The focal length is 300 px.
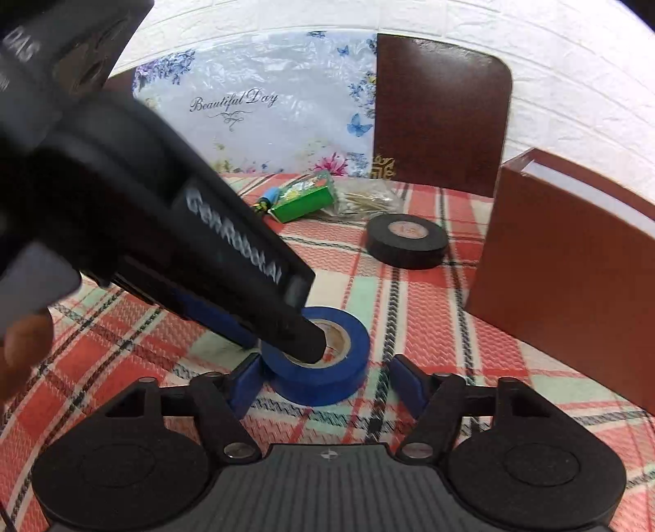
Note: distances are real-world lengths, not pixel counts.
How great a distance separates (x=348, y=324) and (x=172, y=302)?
89mm

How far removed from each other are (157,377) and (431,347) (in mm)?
155

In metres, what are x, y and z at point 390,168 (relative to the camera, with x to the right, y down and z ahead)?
(0.087, -0.182, 0.433)

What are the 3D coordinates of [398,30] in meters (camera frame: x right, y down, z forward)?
(0.097, -0.387, 0.325)

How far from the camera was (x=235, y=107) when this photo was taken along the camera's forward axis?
16.32 inches

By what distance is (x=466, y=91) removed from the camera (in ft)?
1.113

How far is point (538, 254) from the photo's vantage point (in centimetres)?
14.2

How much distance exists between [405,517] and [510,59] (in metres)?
0.536

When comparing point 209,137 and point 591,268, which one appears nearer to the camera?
point 591,268

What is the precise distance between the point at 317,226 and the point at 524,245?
19.4 centimetres

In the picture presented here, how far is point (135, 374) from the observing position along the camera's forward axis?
135 millimetres

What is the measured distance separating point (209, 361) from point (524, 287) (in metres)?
0.187

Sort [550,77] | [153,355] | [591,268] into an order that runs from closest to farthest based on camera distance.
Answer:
[591,268] < [153,355] < [550,77]

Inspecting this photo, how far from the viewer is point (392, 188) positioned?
0.387 metres

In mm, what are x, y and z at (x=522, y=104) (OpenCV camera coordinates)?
(296, -286, 340)

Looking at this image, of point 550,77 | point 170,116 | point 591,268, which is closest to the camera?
point 591,268

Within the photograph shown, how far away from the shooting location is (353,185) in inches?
13.30

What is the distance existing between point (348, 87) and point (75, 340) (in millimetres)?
445

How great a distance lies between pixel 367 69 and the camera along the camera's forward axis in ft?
1.163

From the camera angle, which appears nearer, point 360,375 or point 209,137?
point 360,375

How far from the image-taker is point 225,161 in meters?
0.473

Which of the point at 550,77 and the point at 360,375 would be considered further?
the point at 550,77

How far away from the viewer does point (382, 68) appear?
1.146 feet
